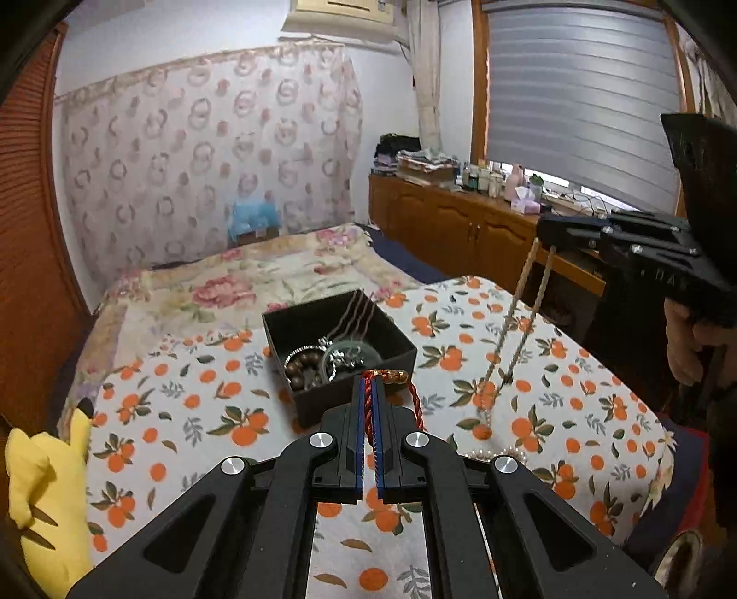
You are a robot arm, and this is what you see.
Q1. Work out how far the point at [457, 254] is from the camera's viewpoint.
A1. 1.65 m

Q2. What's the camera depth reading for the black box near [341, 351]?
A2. 0.32 m

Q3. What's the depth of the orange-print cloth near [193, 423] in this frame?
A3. 0.24 m

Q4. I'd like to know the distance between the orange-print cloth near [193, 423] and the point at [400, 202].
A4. 2.04 m

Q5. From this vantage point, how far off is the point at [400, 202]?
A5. 2.00 m

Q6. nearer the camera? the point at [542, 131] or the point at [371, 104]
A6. The point at [542, 131]

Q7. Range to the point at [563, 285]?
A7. 1.36 m

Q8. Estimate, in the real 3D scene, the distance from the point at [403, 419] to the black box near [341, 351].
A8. 0.23 m

